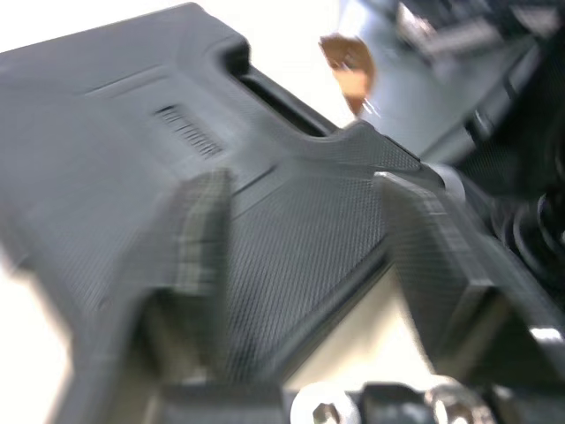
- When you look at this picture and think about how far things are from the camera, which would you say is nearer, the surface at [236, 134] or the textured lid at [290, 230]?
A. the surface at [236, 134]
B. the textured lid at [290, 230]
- B
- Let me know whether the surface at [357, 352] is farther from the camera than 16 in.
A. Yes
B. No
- B
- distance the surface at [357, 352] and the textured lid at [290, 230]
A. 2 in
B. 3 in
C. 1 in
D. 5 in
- B
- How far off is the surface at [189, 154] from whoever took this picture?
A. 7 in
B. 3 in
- A
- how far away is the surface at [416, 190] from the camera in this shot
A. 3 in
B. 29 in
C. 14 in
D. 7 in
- A
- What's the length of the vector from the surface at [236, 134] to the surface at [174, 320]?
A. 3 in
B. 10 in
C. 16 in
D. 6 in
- D
